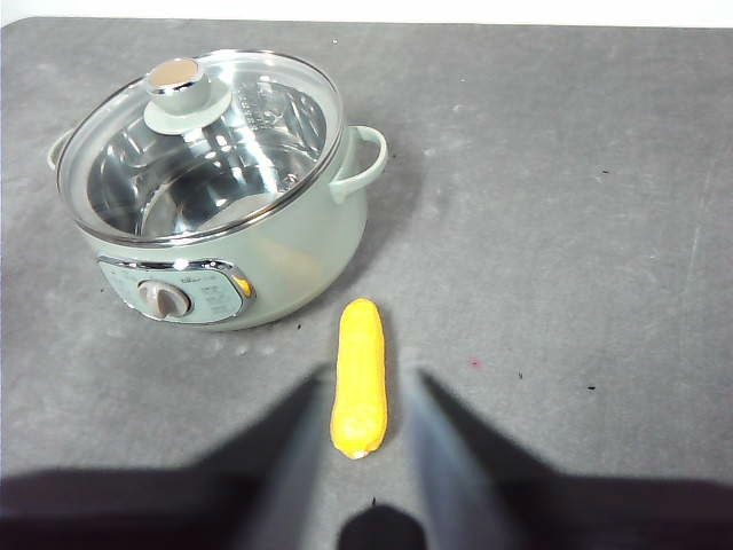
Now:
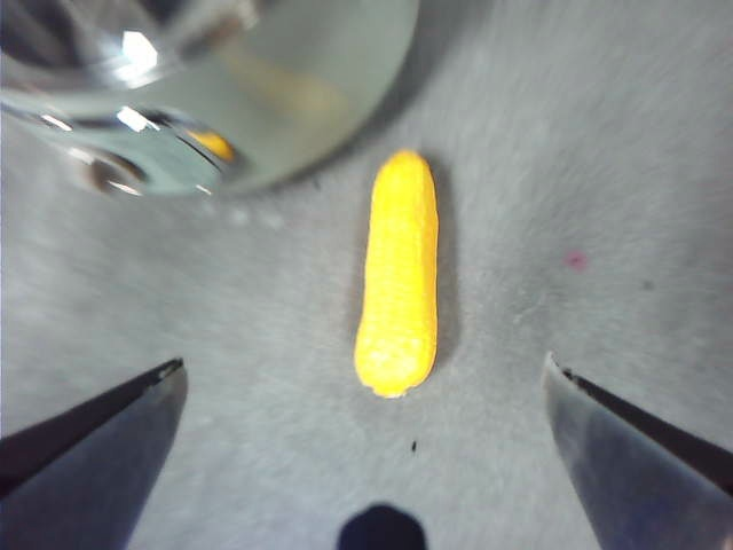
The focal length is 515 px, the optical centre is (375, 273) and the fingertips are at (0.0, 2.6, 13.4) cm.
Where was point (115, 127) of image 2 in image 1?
[185, 268]
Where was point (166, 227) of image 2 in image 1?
[182, 359]
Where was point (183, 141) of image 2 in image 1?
[227, 278]
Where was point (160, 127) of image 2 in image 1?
[214, 269]
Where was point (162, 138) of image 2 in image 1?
[213, 275]
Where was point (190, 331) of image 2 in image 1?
[199, 434]
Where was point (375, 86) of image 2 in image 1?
[340, 262]
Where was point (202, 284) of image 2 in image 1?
[210, 399]
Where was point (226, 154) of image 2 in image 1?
[248, 292]
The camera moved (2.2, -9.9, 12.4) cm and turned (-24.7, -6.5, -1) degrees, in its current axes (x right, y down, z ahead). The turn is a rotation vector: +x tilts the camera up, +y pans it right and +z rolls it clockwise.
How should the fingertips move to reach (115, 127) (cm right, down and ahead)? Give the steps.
Same point in image 1: (185, 268)
Lens distortion: small
Corrected for the turn = (185, 268) rotated by (24.7, 6.5, 1) degrees = (236, 31)
Parallax in x = 236 - 115 = 121 px
Pixels from centre = 236 - 375 = -139 px
Depth = (focal length * move right - pixels from centre * move ahead) / parallax = (515 * 2.2 - (-139) * 12.4) / 121 = (1133 - (-1723.6)) / 121 = 2856.6 / 121 = 23.6 cm
Right of the camera = (x - centre x) * depth / focal length = (115 - 375) * 23.6 / 515 = -11.9 cm
Down from the camera = (y - centre y) * depth / focal length = (127 - 273) * 23.6 / 515 = -6.7 cm
From the fingertips = (right, down, depth) - fingertips = (-11.9, -6.7, 23.6) - (0.0, 2.6, 13.4) = (-11.9, -9.3, 10.2) cm
Between the fingers? no
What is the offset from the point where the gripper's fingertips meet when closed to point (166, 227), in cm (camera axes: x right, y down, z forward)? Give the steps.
Same point in image 1: (182, 359)
Lens distortion: small
Corrected for the turn = (182, 359) rotated by (24.7, 6.5, 1) degrees = (244, 131)
Parallax in y = 131 - 227 = -96 px
Pixels from centre = 131 - 273 = -142 px
Depth = (focal length * move down - pixels from centre * move ahead) / parallax = (515 * (-9.9) - (-142) * 12.4) / (-96) = (-5098.5 - (-1760.8)) / (-96) = -3337.7 / (-96) = 34.8 cm
Right of the camera = (x - centre x) * depth / focal length = (166 - 375) * 34.8 / 515 = -14.1 cm
Down from the camera = (y - centre y) * depth / focal length = (227 - 273) * 34.8 / 515 = -3.1 cm
From the fingertips = (right, down, depth) - fingertips = (-14.1, -3.1, 34.8) - (0.0, 2.6, 13.4) = (-14.1, -5.7, 21.4) cm
Between the fingers? no
